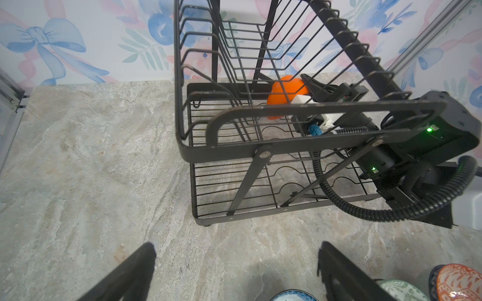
In the direction the gripper is pointing, how far off is the dish rack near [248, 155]?
1) 42mm 2) 23mm
Answer: 1
How big a vertical shift, in the gripper's frame, aims the gripper at the dish rack?
1) up: 35mm 2) down: 35mm
Answer: 1
how much to nudge the hand left or right for the dish rack
Answer: Right: 9mm.
